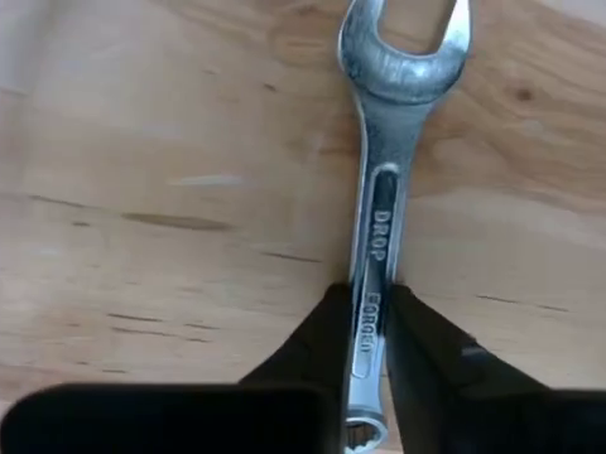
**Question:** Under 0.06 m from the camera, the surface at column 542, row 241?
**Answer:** no

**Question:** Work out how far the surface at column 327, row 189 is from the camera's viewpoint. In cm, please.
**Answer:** 8.3

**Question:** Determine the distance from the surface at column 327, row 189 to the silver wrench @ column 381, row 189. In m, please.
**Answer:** 0.011

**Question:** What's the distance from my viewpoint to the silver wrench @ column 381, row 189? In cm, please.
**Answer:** 8.2

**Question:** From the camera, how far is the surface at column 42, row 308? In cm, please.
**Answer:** 9.5

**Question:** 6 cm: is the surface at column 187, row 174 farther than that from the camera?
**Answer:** yes

